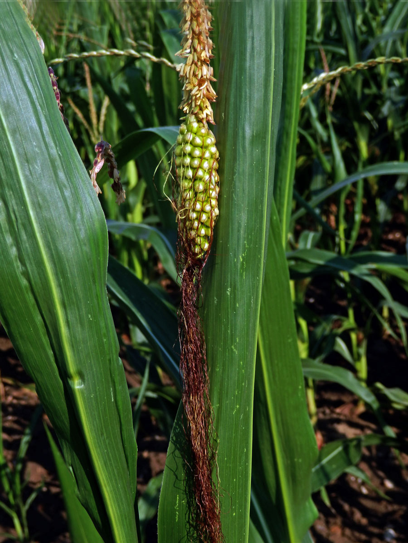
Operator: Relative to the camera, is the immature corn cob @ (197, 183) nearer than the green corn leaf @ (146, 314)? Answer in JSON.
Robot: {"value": true}
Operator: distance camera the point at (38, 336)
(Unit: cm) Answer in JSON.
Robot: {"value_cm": 38.9}
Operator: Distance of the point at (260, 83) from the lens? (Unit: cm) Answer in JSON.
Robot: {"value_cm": 38.3}
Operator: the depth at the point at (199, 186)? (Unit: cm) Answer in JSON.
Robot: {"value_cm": 37.4}
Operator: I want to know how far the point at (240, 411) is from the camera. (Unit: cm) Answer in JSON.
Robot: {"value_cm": 43.0}
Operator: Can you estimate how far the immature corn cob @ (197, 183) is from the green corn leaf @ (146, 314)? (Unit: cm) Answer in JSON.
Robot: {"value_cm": 21.2}
